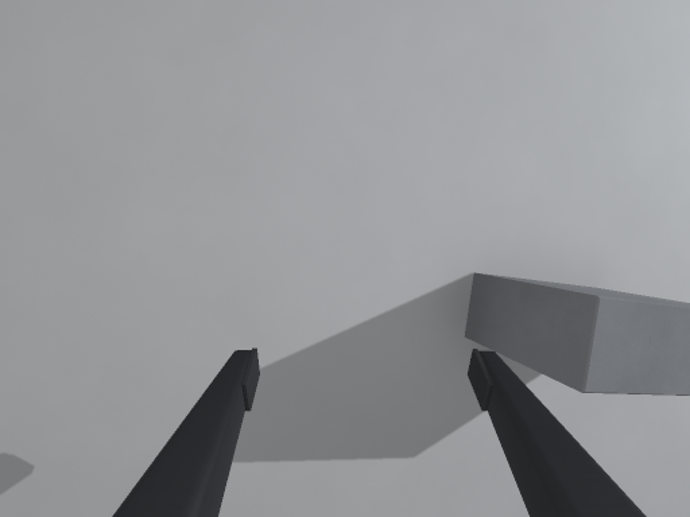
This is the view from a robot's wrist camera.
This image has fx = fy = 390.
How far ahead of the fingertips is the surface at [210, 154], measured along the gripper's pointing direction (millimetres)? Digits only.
107
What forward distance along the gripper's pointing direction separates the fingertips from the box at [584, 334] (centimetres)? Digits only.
3.1
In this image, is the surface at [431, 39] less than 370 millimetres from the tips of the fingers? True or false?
true
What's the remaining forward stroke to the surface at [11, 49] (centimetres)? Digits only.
10.4
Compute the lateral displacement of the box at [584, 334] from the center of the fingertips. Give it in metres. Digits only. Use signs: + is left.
-0.100
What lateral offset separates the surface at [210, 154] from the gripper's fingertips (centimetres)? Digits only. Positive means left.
7.8
